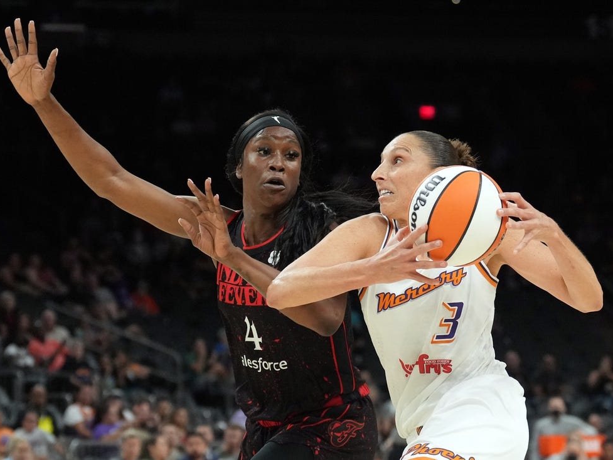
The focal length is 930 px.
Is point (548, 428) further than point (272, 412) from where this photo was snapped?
Yes

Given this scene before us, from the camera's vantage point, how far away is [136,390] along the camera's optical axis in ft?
41.5

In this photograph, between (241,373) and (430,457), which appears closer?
(430,457)

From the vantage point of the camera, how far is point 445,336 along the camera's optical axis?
12.8ft

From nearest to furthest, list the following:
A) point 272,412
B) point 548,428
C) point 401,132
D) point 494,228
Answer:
1. point 494,228
2. point 272,412
3. point 548,428
4. point 401,132

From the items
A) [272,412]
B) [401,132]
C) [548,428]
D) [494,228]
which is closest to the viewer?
[494,228]

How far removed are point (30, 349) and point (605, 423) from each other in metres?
7.98

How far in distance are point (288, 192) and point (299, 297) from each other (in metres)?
1.01

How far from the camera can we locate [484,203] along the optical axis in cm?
349

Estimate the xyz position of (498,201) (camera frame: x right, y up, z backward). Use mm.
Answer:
(724, 109, -3516)

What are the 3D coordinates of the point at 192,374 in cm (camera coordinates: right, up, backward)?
(-169, -216, -1393)

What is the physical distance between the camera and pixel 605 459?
11.5 meters

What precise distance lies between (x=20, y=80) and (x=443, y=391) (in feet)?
8.39

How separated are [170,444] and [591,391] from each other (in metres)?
7.22

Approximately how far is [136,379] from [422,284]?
377 inches

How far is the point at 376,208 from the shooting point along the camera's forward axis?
4902mm

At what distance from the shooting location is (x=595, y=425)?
12.3 m

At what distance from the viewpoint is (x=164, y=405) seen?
11.6m

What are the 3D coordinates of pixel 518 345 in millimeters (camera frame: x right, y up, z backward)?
(3847, -2094, -16896)

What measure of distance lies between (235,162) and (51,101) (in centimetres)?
97

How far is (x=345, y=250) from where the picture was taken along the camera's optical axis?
12.6 feet

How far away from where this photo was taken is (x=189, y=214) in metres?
4.78

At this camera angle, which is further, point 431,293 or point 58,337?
point 58,337
